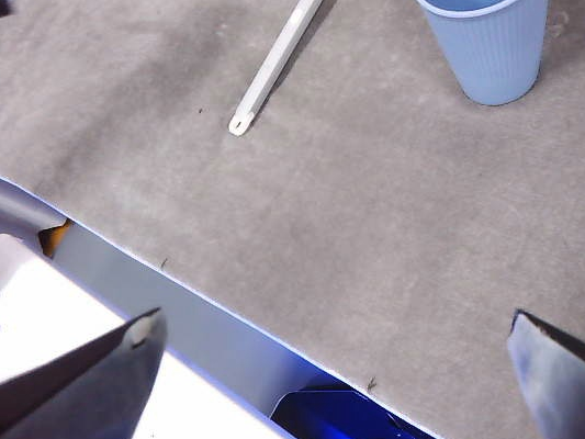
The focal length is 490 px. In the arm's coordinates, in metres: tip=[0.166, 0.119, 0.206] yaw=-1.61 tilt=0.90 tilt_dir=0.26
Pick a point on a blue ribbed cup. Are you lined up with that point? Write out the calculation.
Blue ribbed cup: at (499, 18)
Spot straight below the gripper: (452, 410)
Offset right in the picture ≈ 0.060 m
Offset up in the picture ≈ 0.187 m
Picture right, in the arm's axes = (cos(yaw), sin(yaw)) = (cos(-1.61), sin(-1.61)) = (-0.039, -0.999)
Picture up, in the arm's axes = (-sin(yaw), cos(yaw)) = (0.999, -0.039)
Move = offset right × picture right + offset up × picture up = 0.060 × (-0.039, -0.999) + 0.187 × (0.999, -0.039) = (0.184, -0.067) m
Target = tip + move = (0.166, 0.119) + (0.184, -0.067) = (0.350, 0.052) m
Distance to move = √(0.184² + (-0.067)²) = 0.196 m
Lined up (within 0.02 m)? 0.196 ≥ 0.02, so no
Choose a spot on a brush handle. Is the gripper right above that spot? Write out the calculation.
Brush handle: at (252, 100)
Spot straight below the gripper: (452, 410)
Offset right in the picture ≈ -0.152 m
Offset up in the picture ≈ 0.269 m
Picture right, in the arm's axes = (cos(yaw), sin(yaw)) = (cos(-1.61), sin(-1.61)) = (-0.039, -0.999)
Picture up, in the arm's axes = (-sin(yaw), cos(yaw)) = (0.999, -0.039)
Move = offset right × picture right + offset up × picture up = -0.152 × (-0.039, -0.999) + 0.269 × (0.999, -0.039) = (0.275, 0.141) m
Target = tip + move = (0.166, 0.119) + (0.275, 0.141) = (0.441, 0.260) m
Distance to move = √(0.275² + 0.141²) = 0.309 m
Lined up (within 0.02 m)? 0.309 ≥ 0.02, so no
